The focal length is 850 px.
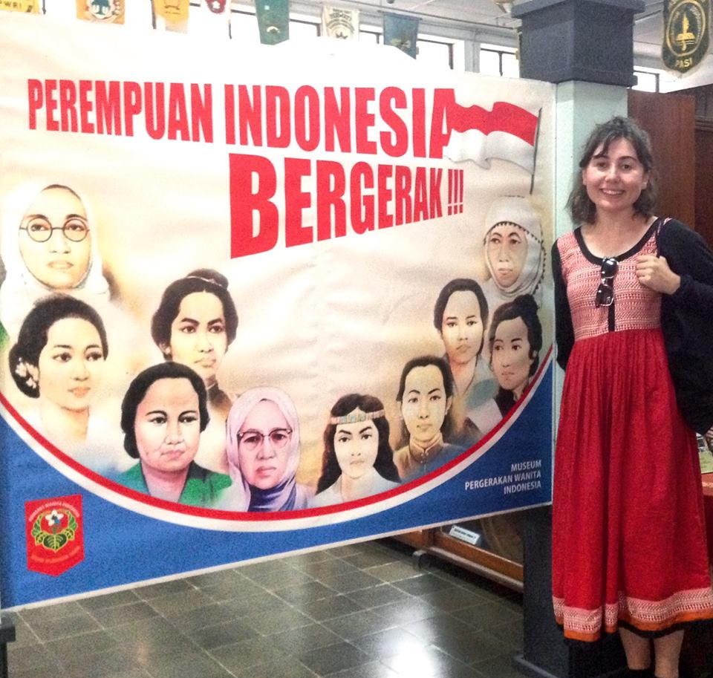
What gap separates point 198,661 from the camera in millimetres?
2891

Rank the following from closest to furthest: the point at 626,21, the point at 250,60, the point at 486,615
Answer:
the point at 250,60
the point at 626,21
the point at 486,615

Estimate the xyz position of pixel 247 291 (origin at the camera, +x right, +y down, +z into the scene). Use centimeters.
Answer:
(-26, -11, 202)

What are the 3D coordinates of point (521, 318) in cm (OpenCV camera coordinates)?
(48, -6, 248)

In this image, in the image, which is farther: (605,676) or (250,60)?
(605,676)

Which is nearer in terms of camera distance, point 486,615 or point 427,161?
point 427,161

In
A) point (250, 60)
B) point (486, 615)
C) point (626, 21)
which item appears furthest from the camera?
point (486, 615)

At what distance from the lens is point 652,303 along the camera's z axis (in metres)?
2.17

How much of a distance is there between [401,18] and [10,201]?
1703mm

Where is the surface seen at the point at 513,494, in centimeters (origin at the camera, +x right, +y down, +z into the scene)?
(46, 46, 251)

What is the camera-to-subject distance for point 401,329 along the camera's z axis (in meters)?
2.26

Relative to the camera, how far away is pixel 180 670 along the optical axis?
283 centimetres

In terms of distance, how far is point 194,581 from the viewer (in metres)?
3.65

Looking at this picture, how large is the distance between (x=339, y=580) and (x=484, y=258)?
1832 millimetres

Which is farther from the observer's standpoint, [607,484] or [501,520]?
[501,520]

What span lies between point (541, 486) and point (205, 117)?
1.45m

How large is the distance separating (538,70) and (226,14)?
1157 mm

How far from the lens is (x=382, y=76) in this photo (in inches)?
86.2

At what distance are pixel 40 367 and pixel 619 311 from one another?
55.2 inches

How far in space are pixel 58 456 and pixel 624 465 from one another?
1378 millimetres

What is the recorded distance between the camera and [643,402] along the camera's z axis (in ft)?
7.07

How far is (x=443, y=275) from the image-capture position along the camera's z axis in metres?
2.32

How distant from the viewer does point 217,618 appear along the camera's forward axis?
325 centimetres
